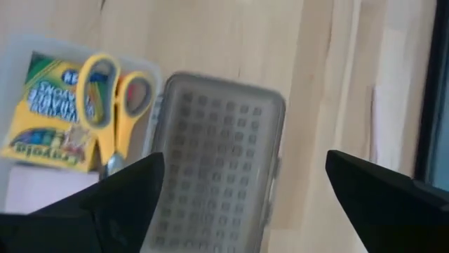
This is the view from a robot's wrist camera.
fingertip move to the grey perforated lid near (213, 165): left 2.3 centimeters; down 8.3 centimeters; forward 13.9 centimeters
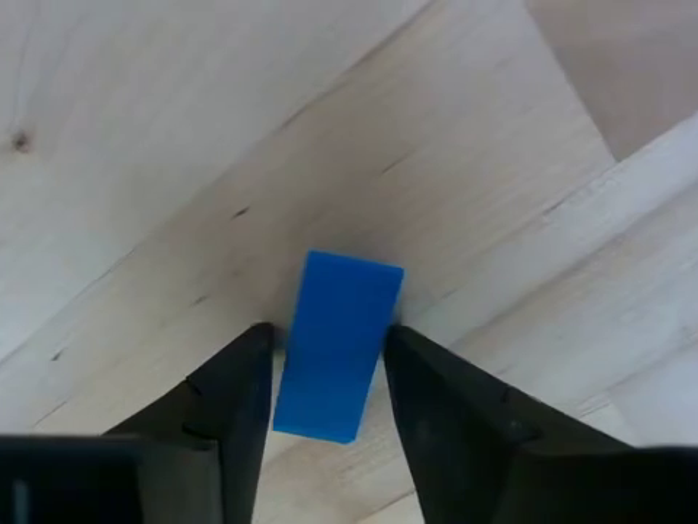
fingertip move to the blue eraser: right 0.0 centimeters; up 0.7 centimeters; back 1.1 centimeters
